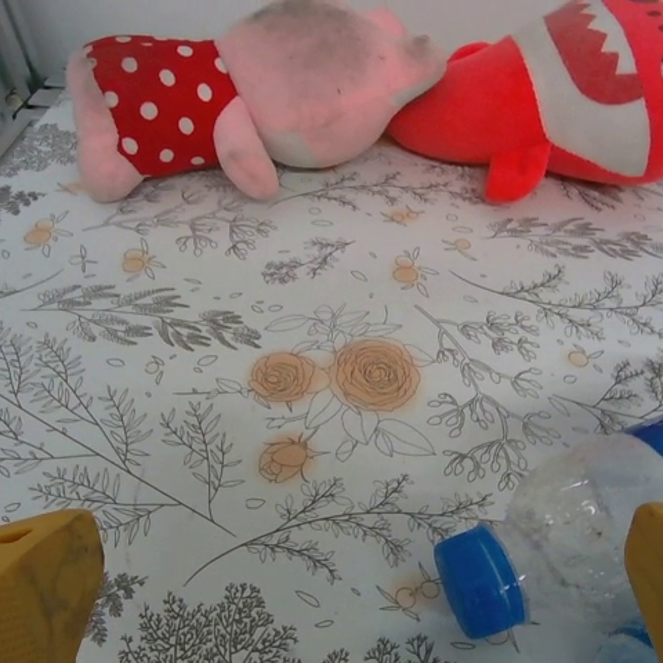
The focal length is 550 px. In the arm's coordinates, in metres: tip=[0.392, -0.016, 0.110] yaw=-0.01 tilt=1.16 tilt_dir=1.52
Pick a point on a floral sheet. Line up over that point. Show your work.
Floral sheet: at (332, 373)
Going straight down, the gripper lands at: (339, 655)
Offset right in the picture ~ -0.005 m
Offset up in the picture ~ 0.111 m
Picture right, in the arm's axes = (cos(yaw), sin(yaw)) = (cos(-0.01), sin(-0.01)) = (1.000, -0.010)
Picture up, in the arm's axes = (-sin(yaw), cos(yaw)) = (0.010, 1.000)
Move = offset right * picture right + offset up * picture up = -0.005 * (1.000, -0.010) + 0.111 * (0.010, 1.000) = (-0.004, 0.111) m
Target = tip + move = (0.392, -0.016) + (-0.004, 0.111) = (0.388, 0.095) m
Length of the move = sqrt((-0.004)**2 + 0.111**2) = 0.111 m
Already lined up (within 0.02 m)? 0.111 >= 0.02, so no
